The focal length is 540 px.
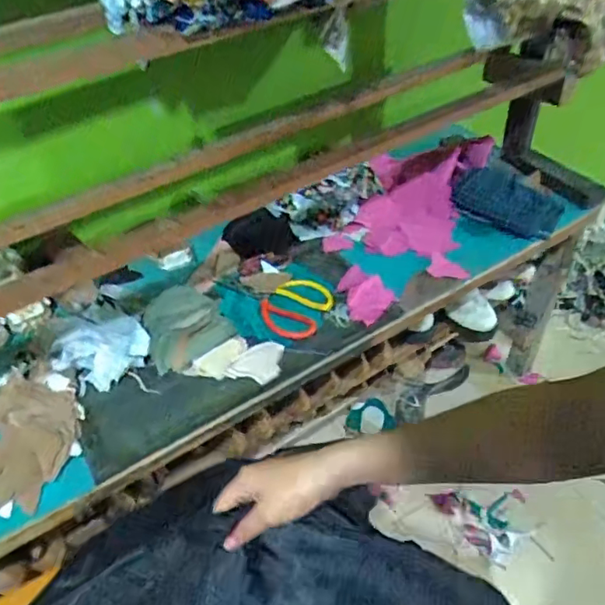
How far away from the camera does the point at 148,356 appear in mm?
836

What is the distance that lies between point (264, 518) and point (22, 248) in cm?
72.8

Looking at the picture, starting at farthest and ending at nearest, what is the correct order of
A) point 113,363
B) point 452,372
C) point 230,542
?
point 452,372 → point 113,363 → point 230,542

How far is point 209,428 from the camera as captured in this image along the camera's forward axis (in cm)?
80.6

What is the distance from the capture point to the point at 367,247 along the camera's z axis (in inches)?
40.16

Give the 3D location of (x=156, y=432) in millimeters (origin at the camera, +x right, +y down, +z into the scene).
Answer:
(-215, 192, 794)

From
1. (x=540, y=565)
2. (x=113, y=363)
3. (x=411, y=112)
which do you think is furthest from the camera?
(x=540, y=565)

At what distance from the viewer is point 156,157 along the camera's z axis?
3.354 feet

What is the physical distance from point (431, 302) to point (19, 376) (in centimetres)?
66.9

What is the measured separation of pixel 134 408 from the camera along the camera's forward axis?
0.815 meters

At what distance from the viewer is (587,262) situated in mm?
1599

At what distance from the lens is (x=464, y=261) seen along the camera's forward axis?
3.222 feet

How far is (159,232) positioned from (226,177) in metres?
0.186

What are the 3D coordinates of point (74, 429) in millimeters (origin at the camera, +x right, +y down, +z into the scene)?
(-329, 183, 777)

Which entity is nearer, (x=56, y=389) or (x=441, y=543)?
(x=56, y=389)

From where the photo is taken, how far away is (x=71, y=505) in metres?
0.743

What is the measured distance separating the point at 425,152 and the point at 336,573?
2.768ft

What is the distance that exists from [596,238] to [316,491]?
1.541m

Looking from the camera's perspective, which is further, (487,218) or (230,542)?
(487,218)

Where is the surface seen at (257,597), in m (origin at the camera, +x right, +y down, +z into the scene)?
(-0.038, 0.250, 0.456)

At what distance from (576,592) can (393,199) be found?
0.891 m

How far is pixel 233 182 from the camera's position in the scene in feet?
3.385

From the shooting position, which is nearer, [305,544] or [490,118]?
[305,544]
